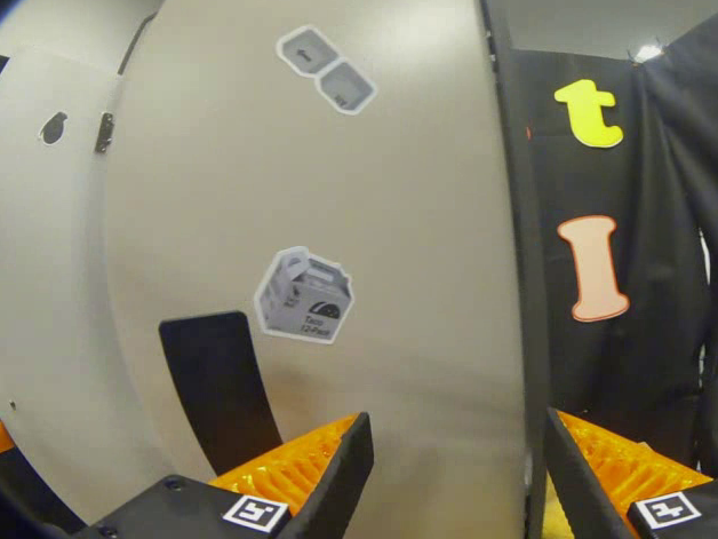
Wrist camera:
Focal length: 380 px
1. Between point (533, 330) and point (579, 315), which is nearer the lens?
point (533, 330)
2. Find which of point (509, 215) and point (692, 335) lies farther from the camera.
point (692, 335)
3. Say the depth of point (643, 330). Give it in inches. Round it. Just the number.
28
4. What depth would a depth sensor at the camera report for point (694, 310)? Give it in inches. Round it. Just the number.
25
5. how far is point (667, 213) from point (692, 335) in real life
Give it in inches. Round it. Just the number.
15
